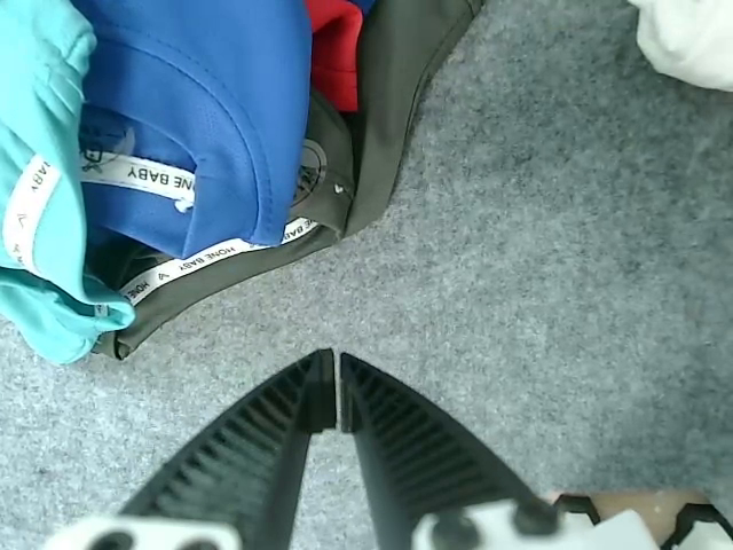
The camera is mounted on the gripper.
Query: how far away is point (659, 405) from the camera in this shot
[cm] Reply in plain English.
Result: That's 22.8 centimeters.
Query: How far away from the viewer does point (131, 380) sit? [cm] Reply in plain English.
Result: Its depth is about 27.2 centimeters.
Query: I need the actual distance from point (294, 311) to point (417, 46), not the on-screen one. [cm] Reply in plain English.
Result: 12.8 centimeters or so.
Query: Need depth of point (452, 52) from the camera. [cm] Reply in plain English.
Result: Roughly 21.5 centimeters from the viewpoint.
Query: Please tell me whether point (61, 204) or point (417, 46) is farther from the camera. Reply in plain English.
Result: That would be point (417, 46).
Query: what depth is point (566, 253) at
[cm] Reply in plain English.
Result: I'd estimate 22.3 centimeters.
Query: What depth would a depth sensor at the camera report for point (294, 311)? [cm] Reply in plain English.
Result: Somewhere near 24.9 centimeters.
